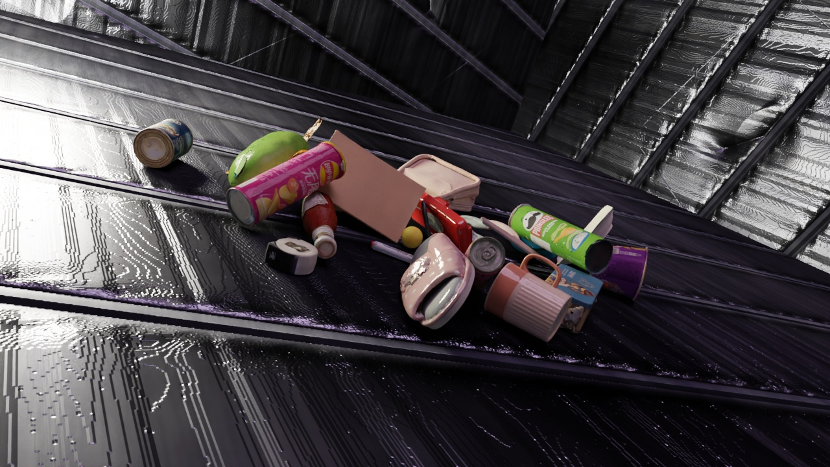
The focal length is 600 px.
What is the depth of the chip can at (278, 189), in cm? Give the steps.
Edge pixels: (230, 212), (343, 156)
Actual span across the view ~ 21.3 cm
Span in the image = sqrt((343 - 230)**2 + (212 - 156)**2) = 126 px
Depth = focal length * actual span / span in the image = 600 * 21.3 / 126 = 101.4 cm
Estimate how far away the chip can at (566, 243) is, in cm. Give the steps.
Edge pixels: (513, 209), (611, 258)
Actual span across the view ~ 21.6 cm
Span in the image = sqrt((611 - 513)**2 + (258 - 209)**2) = 110 px
Depth = focal length * actual span / span in the image = 600 * 21.6 / 110 = 117.8 cm
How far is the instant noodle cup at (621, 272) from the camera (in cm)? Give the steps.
Edge pixels: (645, 247), (624, 296)
Actual span across the view ~ 10.8 cm
Span in the image = sqrt((645 - 624)**2 + (296 - 247)**2) = 53 px
Depth = focal length * actual span / span in the image = 600 * 10.8 / 53 = 122.3 cm
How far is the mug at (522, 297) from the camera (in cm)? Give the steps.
Edge pixels: (496, 276), (566, 313)
Actual span across the view ~ 12.0 cm
Span in the image = sqrt((566 - 496)**2 + (313 - 276)**2) = 79 px
Depth = focal length * actual span / span in the image = 600 * 12.0 / 79 = 91.1 cm
